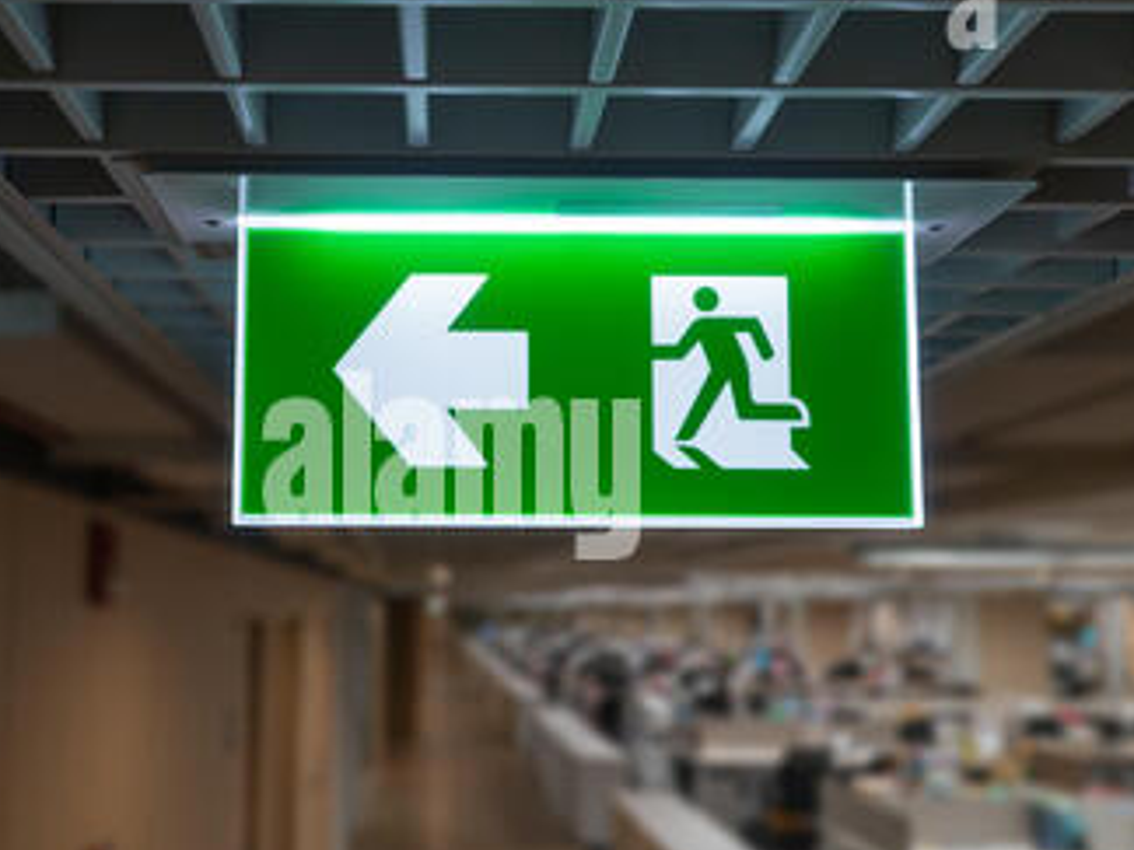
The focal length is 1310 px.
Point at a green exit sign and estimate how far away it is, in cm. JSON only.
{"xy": [579, 372], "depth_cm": 68.1}
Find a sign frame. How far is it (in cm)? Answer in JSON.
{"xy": [603, 222], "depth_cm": 69.5}
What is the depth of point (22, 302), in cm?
90.2
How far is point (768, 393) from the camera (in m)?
0.684
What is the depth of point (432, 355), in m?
0.675
